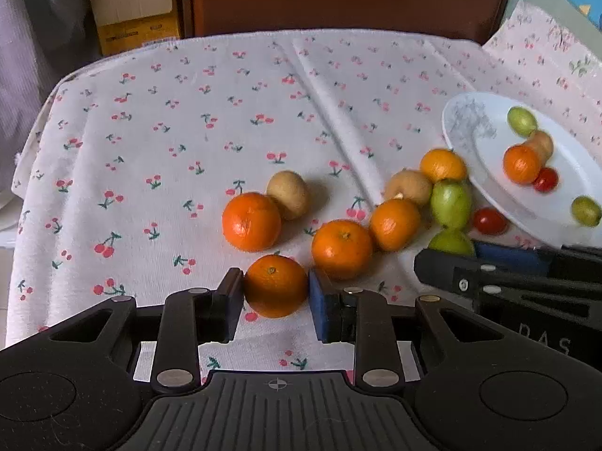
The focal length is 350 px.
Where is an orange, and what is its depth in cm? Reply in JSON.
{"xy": [275, 284], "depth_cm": 14.4}
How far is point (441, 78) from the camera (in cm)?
35.7
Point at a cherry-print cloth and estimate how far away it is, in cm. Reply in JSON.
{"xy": [208, 128], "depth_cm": 26.8}
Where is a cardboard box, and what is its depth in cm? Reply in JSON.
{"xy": [131, 3], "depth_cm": 42.3}
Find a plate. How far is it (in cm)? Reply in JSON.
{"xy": [489, 168], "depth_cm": 25.2}
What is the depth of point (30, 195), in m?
0.210
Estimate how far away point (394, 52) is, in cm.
38.2
